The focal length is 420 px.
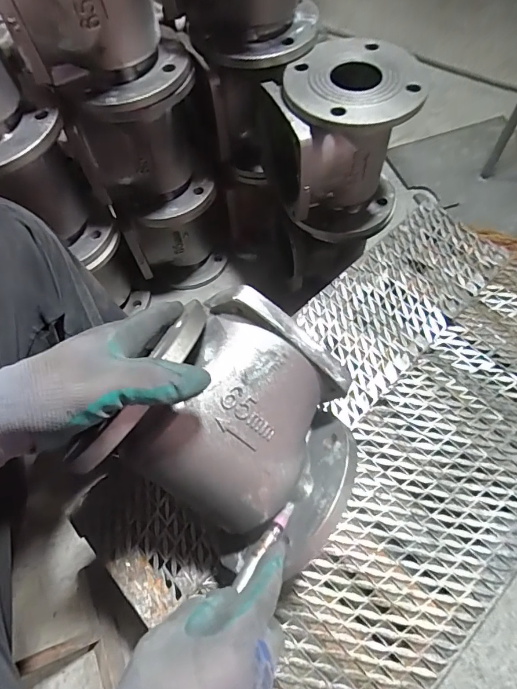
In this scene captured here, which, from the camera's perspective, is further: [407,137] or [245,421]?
[407,137]

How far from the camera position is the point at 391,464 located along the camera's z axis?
51.4 centimetres

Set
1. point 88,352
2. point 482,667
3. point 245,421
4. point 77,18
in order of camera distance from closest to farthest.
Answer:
point 88,352 < point 245,421 < point 77,18 < point 482,667

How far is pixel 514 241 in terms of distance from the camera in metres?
0.876

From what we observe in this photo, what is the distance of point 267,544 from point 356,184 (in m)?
0.502

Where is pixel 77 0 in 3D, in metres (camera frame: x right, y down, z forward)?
(-0.206, -0.392, 0.479)

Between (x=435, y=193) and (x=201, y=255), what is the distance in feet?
1.895

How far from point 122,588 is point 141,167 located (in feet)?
1.915

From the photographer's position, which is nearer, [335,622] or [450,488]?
[335,622]

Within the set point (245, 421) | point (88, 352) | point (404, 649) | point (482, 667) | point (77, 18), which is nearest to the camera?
point (88, 352)

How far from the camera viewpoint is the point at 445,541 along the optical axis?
1.544ft

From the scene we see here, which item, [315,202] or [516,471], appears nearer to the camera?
[516,471]

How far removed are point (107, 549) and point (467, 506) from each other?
0.420 metres

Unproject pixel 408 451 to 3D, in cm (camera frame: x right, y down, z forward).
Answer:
(18.6, 13.3, 52.1)

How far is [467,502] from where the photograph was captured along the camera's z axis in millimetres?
488

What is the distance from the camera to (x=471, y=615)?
1.426ft

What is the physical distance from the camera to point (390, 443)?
526mm

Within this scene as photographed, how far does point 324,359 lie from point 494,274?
0.406 metres

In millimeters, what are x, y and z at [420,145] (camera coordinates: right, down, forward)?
(422, -520, 1095)

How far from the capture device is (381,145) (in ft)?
1.900

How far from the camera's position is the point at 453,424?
0.530m

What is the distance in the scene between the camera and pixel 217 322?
0.375 m

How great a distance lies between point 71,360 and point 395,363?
1.399 ft
